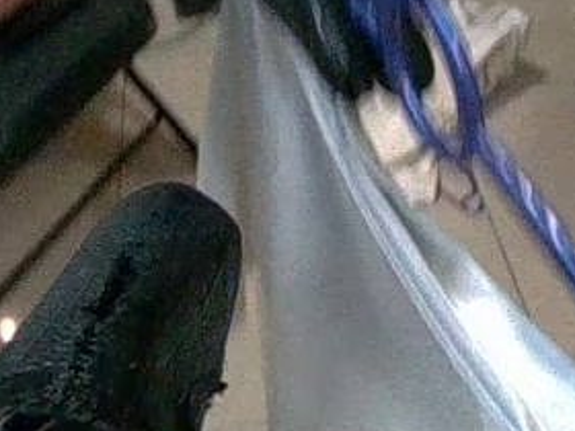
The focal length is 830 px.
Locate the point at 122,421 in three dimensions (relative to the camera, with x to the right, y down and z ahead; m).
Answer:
(-0.012, 0.016, 0.068)

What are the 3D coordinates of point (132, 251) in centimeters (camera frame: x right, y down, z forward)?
(-1.5, 0.3, 8.6)

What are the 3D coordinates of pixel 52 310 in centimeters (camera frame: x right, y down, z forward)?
(-2.0, 0.8, 7.7)

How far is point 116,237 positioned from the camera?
0.296ft

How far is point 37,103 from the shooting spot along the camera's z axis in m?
0.935

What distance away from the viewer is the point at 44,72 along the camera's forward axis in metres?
0.966

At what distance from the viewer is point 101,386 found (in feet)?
0.224

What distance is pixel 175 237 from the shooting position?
9.1cm

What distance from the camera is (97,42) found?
38.93 inches

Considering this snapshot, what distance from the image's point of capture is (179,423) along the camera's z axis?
7.7 cm

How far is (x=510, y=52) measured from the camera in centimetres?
131.5

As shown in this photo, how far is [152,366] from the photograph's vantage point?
0.244ft

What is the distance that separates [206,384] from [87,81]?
0.929 m
